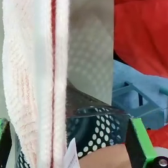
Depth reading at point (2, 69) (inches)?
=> 18.7
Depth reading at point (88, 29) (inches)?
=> 20.7
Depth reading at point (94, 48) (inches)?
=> 21.5
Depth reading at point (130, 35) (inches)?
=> 20.3
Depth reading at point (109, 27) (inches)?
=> 21.5
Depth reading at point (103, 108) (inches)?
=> 14.4
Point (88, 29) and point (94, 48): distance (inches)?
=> 2.0
